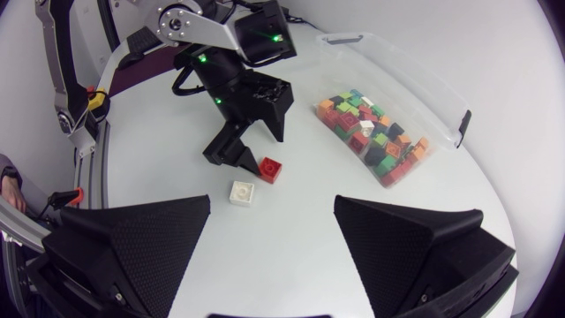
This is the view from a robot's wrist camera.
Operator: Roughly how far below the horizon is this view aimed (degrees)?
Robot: Approximately 55°.
